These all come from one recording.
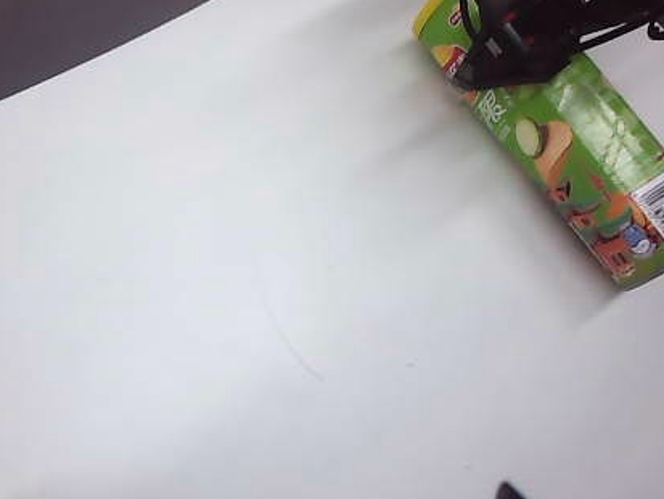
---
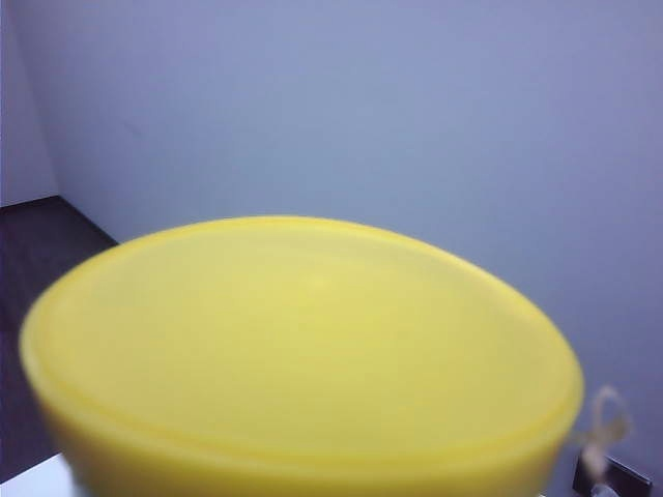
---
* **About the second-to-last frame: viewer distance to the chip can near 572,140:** 41.8 cm
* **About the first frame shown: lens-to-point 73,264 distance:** 38.5 cm
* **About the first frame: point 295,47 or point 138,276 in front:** Point 138,276
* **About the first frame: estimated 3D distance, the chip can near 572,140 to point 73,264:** 28.5 cm
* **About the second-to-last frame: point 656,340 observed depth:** 45.0 cm
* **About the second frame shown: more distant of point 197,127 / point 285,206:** Point 197,127
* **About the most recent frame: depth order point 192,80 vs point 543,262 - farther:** Point 192,80
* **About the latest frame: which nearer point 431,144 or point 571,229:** Point 571,229
